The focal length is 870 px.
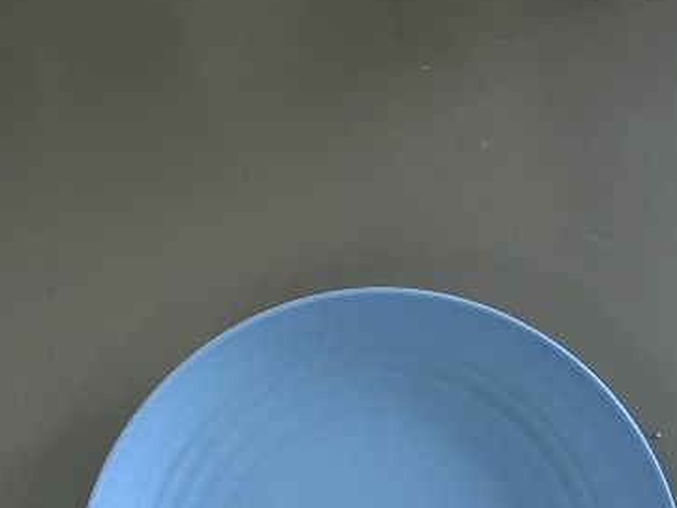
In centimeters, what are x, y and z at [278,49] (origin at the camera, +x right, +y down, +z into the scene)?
(-2.5, -8.4, 37.3)

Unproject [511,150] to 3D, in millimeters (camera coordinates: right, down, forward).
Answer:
(72, -42, 367)

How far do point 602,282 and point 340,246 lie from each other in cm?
10.9

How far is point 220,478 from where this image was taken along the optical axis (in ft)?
1.096

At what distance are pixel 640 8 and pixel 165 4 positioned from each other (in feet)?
0.655

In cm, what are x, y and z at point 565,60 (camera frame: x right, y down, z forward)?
(9.5, -8.1, 37.5)

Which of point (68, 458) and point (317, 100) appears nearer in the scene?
point (68, 458)

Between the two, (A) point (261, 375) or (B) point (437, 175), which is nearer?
(A) point (261, 375)

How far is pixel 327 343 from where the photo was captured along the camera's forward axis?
1.099ft

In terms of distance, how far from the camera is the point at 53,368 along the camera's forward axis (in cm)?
34.6

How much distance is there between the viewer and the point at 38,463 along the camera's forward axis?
33.9cm

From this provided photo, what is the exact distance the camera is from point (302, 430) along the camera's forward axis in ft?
1.114

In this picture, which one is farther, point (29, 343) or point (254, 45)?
point (254, 45)

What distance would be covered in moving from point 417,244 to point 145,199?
4.42 inches

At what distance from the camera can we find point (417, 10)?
14.85 inches

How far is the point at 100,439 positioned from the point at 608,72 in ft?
0.846

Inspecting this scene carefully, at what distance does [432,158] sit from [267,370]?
11.2 cm

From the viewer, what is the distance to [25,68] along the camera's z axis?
368mm

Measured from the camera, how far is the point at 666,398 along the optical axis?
0.349 meters

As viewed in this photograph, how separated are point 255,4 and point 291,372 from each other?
155mm

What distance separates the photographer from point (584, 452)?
0.330 meters
